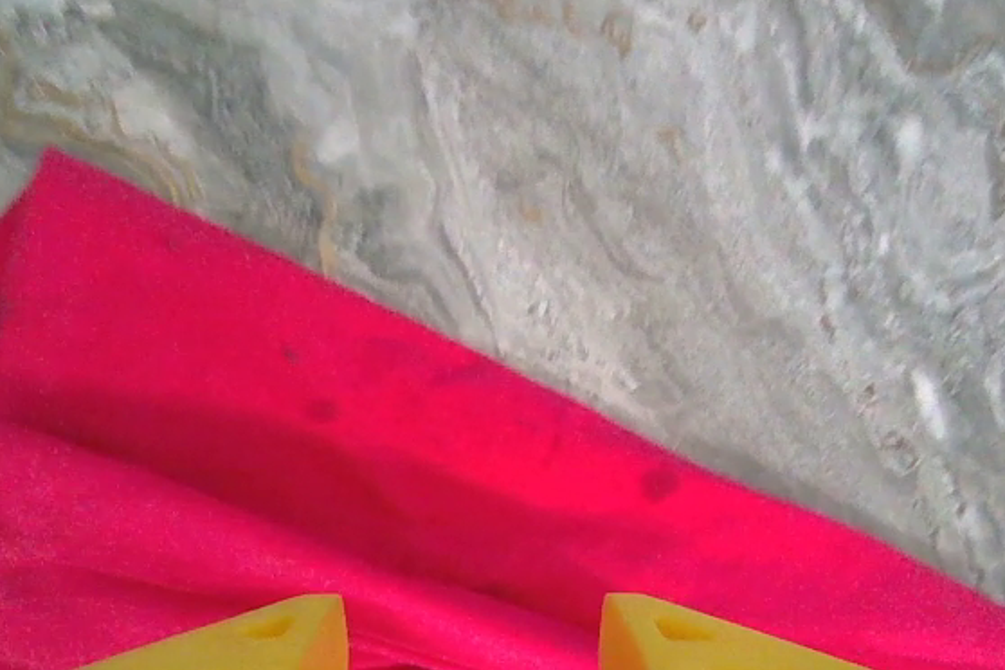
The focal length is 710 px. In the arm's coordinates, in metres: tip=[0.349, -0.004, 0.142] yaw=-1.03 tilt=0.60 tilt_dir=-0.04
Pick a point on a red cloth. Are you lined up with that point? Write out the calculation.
Red cloth: at (152, 431)
Spot straight below the gripper: (331, 509)
Offset right in the image: about -0.047 m
Offset up in the image: about 0.023 m
Image right, in the arm's axes = (cos(yaw), sin(yaw)) = (cos(-1.03), sin(-1.03)) = (0.515, -0.857)
Image up, in the arm's axes = (-sin(yaw), cos(yaw)) = (0.857, 0.515)
Move = offset right * image right + offset up * image up = -0.047 * (0.515, -0.857) + 0.023 * (0.857, 0.515) = (-0.004, 0.052) m
Goal = tip + move = (0.349, -0.004) + (-0.004, 0.052) = (0.345, 0.048) m
Length of the move = sqrt((-0.004)^2 + 0.052^2) = 0.052 m
Lined up (within 0.02 m)? 0.052 >= 0.02, so no
